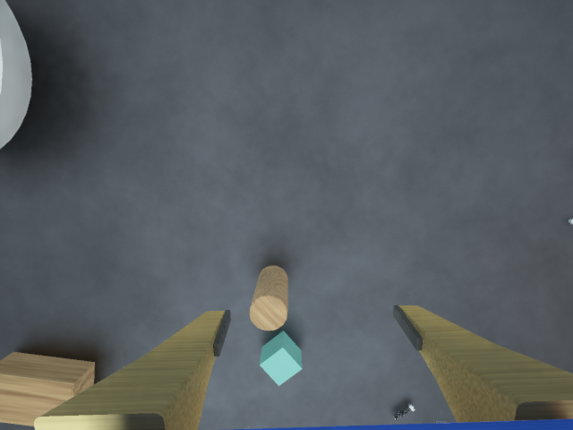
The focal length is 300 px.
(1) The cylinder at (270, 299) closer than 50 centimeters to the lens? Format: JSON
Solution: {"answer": true}
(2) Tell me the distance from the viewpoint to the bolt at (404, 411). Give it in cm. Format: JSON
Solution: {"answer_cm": 30.8}
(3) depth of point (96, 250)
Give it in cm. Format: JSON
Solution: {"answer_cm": 28.8}
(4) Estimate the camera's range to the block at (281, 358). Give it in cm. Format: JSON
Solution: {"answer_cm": 27.4}
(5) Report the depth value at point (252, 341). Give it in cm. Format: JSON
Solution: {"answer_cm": 30.2}
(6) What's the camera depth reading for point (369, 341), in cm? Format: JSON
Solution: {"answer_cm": 30.1}
